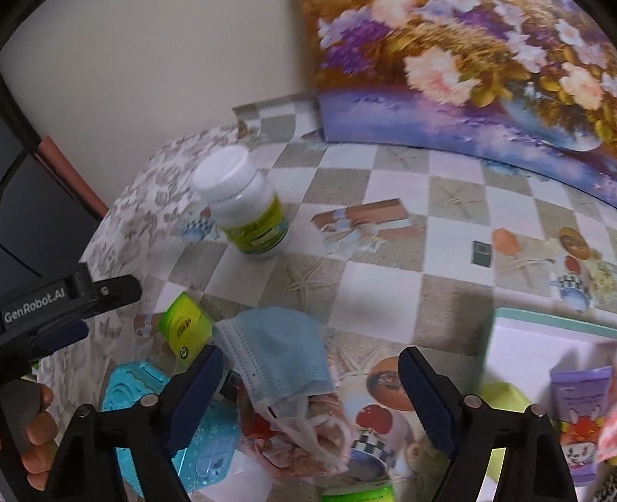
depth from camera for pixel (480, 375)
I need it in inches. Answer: about 4.8 inches
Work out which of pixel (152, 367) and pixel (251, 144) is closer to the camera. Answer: pixel (152, 367)
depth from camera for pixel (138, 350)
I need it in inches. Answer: about 9.0 inches
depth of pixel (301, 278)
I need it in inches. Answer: about 8.9 inches
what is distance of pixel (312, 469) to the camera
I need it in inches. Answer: about 4.7 inches
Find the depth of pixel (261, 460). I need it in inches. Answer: about 5.3 inches
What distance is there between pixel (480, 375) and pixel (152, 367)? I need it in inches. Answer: about 8.3 inches
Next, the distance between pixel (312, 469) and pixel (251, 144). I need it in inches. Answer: about 16.9 inches
